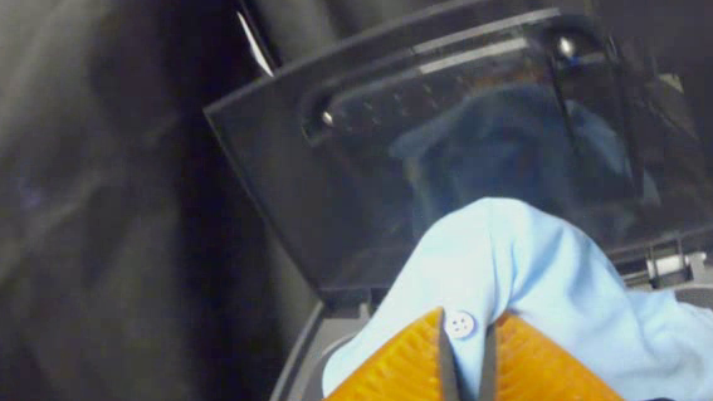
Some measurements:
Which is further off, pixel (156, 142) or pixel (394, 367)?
pixel (156, 142)
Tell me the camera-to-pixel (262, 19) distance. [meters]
0.430
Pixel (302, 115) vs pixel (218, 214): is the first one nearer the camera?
Yes.
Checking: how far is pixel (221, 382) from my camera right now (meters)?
0.349
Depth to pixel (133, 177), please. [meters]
0.315
